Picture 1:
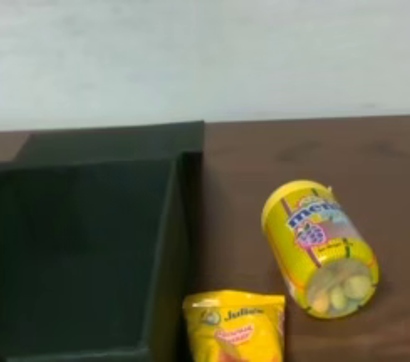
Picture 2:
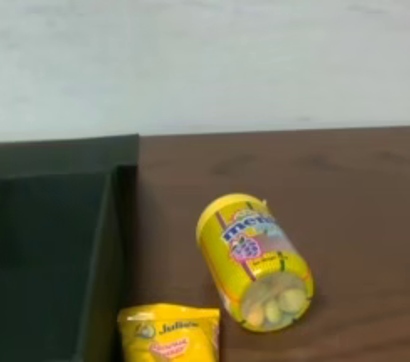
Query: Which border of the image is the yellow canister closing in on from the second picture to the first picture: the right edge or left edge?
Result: right edge
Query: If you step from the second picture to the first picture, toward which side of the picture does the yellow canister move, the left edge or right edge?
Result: right edge
